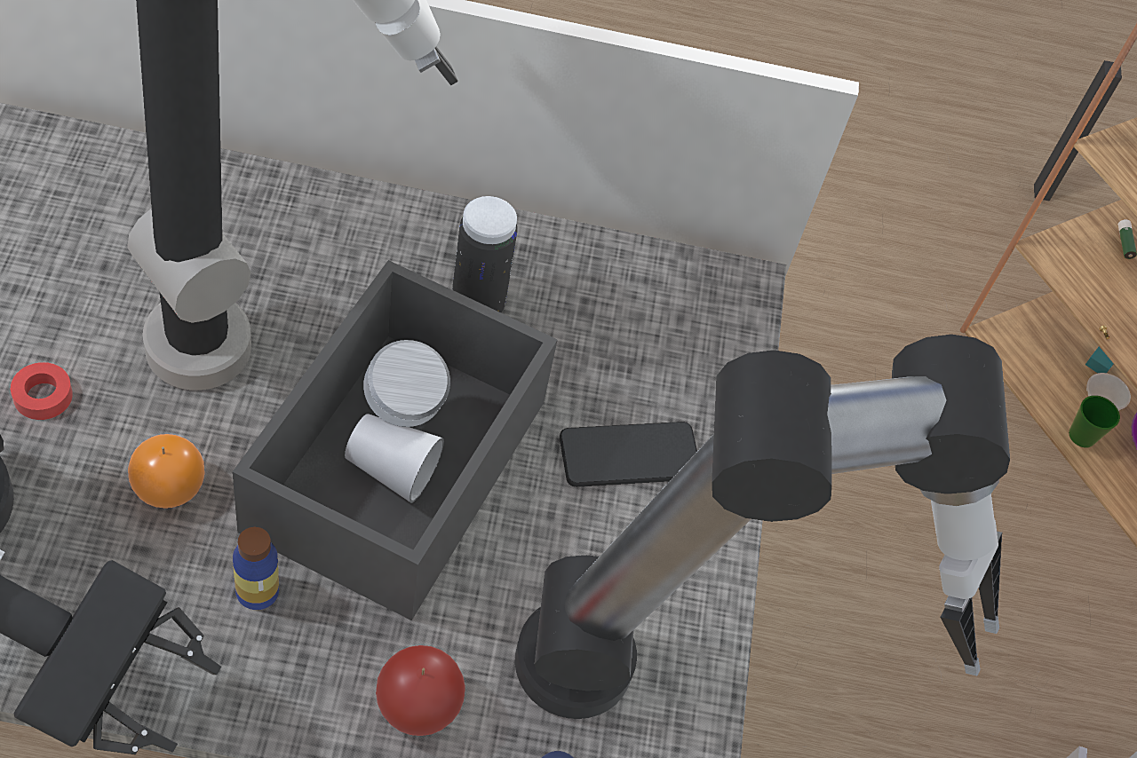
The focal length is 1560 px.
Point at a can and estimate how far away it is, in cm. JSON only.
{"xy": [407, 383], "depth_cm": 157.8}
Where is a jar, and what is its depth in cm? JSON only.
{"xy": [486, 251], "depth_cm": 165.4}
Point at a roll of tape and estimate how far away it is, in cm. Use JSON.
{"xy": [35, 378], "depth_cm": 163.2}
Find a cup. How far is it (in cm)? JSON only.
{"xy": [394, 454], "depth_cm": 157.1}
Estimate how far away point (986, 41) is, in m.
3.274
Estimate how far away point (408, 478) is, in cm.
156.7
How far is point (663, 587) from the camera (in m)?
1.323
